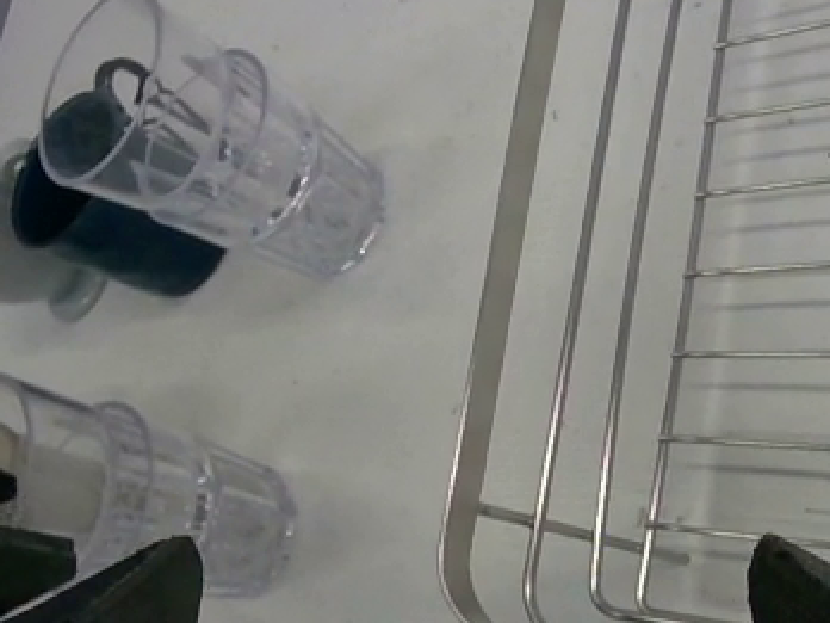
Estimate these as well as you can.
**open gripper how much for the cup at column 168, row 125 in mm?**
about 78mm

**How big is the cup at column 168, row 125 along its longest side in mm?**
about 151mm

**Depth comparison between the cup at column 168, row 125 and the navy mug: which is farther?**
the navy mug

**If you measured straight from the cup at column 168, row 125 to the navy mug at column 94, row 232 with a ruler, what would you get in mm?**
about 129mm

